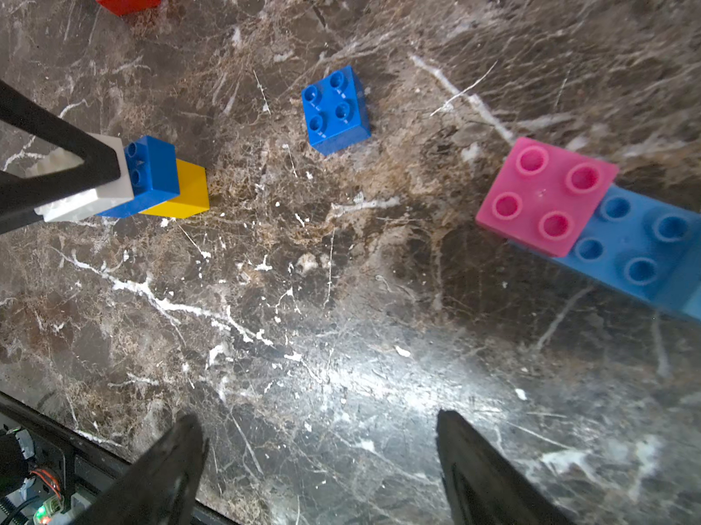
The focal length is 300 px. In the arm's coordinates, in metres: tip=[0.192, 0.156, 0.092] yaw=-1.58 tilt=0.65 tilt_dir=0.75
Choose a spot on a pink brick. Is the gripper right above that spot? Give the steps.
Pink brick: pixel (546, 194)
Spot straight below the gripper: (389, 354)
Error right in the picture ≈ 0.065 m
Error up in the picture ≈ 0.073 m
Picture right, in the arm's axes = (cos(yaw), sin(yaw)) = (cos(-1.58), sin(-1.58)) = (-0.009, -1.000)
Picture up, in the arm's axes = (-sin(yaw), cos(yaw)) = (1.000, -0.009)
Move = error right × picture right + error up × picture up = 0.065 × (-0.009, -1.000) + 0.073 × (1.000, -0.009) = (0.072, -0.066) m
Goal = tip + move = (0.192, 0.156) + (0.072, -0.066) = (0.264, 0.090) m
Length of the move = √(0.072² + (-0.066)²) = 0.098 m
Lined up (within 0.02 m)? 0.098 ≥ 0.02, so no
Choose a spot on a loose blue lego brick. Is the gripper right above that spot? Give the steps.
Loose blue lego brick: pixel (335, 108)
Spot straight below the gripper: (389, 354)
Error right in the picture ≈ -0.023 m
Error up in the picture ≈ 0.126 m
Picture right, in the arm's axes = (cos(yaw), sin(yaw)) = (cos(-1.58), sin(-1.58)) = (-0.009, -1.000)
Picture up, in the arm's axes = (-sin(yaw), cos(yaw)) = (1.000, -0.009)
Move = error right × picture right + error up × picture up = -0.023 × (-0.009, -1.000) + 0.126 × (1.000, -0.009) = (0.126, 0.022) m
Goal = tip + move = (0.192, 0.156) + (0.126, 0.022) = (0.318, 0.178) m
Length of the move = √(0.126² + 0.022²) = 0.128 m
Lined up (within 0.02 m)? 0.128 ≥ 0.02, so no
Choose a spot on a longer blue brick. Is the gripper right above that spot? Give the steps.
Longer blue brick: pixel (648, 245)
Spot straight below the gripper: (389, 354)
Error right in the picture ≈ 0.099 m
Error up in the picture ≈ 0.056 m
Picture right, in the arm's axes = (cos(yaw), sin(yaw)) = (cos(-1.58), sin(-1.58)) = (-0.009, -1.000)
Picture up, in the arm's axes = (-sin(yaw), cos(yaw)) = (1.000, -0.009)
Move = error right × picture right + error up × picture up = 0.099 × (-0.009, -1.000) + 0.056 × (1.000, -0.009) = (0.055, -0.100) m
Goal = tip + move = (0.192, 0.156) + (0.055, -0.100) = (0.247, 0.056) m
Length of the move = √(0.055² + (-0.100)²) = 0.114 m
Lined up (within 0.02 m)? 0.114 ≥ 0.02, so no
